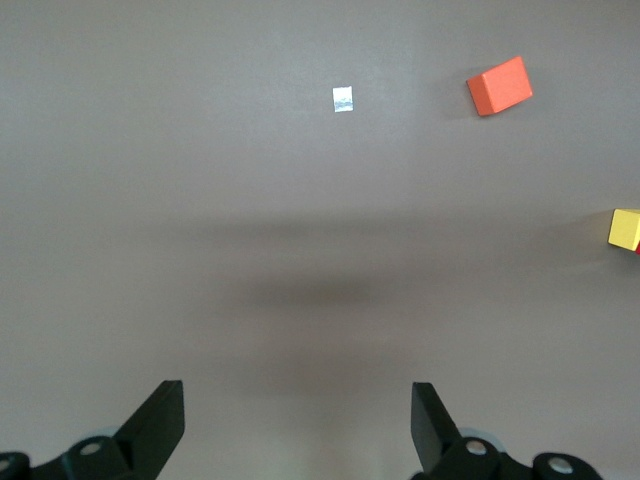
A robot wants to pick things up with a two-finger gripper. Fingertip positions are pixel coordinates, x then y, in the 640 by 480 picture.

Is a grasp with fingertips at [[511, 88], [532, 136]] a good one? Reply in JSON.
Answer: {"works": false, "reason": "finger_hits_object"}

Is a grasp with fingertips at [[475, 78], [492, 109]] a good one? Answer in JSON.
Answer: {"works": false, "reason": "too_narrow"}

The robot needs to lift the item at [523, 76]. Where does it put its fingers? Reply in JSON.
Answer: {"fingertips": [[485, 62], [510, 110]]}

